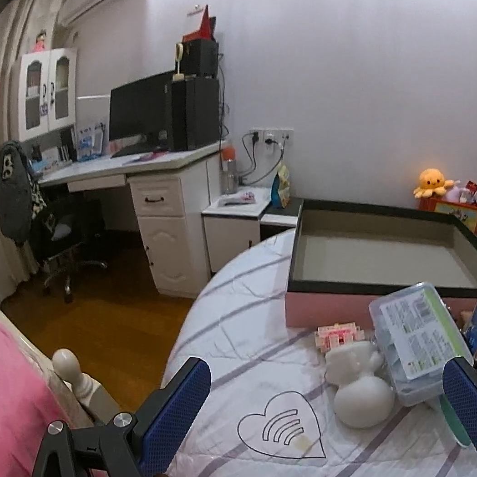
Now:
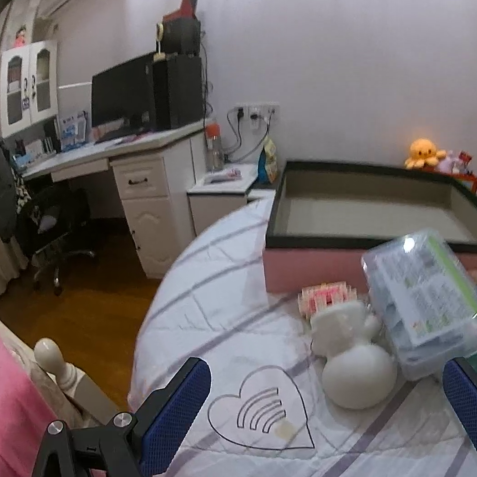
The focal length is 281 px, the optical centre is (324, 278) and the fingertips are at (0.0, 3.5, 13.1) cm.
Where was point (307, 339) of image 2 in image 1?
[322, 370]
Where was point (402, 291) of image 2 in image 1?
[401, 335]
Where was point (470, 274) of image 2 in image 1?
[461, 318]
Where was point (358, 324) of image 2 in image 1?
[365, 360]
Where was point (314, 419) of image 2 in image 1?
[326, 435]
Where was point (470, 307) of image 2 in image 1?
[454, 351]
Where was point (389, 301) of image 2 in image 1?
[390, 342]
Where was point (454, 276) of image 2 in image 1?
[444, 325]
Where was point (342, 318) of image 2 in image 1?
[352, 356]
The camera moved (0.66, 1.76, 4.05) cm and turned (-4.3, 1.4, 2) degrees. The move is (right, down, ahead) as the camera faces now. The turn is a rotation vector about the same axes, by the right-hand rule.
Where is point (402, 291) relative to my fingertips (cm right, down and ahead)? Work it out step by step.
In image 1: (401, 335)
Lens distortion: too large to triangulate
Depth by eye ≈ 16.4 cm
Right of the camera ≈ 4.7 cm
Down from the camera ≈ 0.8 cm
Offset = (right, down, depth) - fingertips = (4.7, 0.8, 16.4) - (0.0, 3.5, 13.1) = (4.7, -2.7, 3.3) cm
Would closing now pinch that exact spot? no
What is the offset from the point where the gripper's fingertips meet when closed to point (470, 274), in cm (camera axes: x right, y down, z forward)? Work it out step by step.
In image 1: (461, 318)
Lens distortion: too large to triangulate
Depth by eye ≈ 25.3 cm
Right of the camera ≈ 14.6 cm
Down from the camera ≈ -0.4 cm
Offset = (right, down, depth) - fingertips = (14.6, -0.4, 25.3) - (0.0, 3.5, 13.1) = (14.6, -3.9, 12.2) cm
Would closing now pinch that exact spot? no
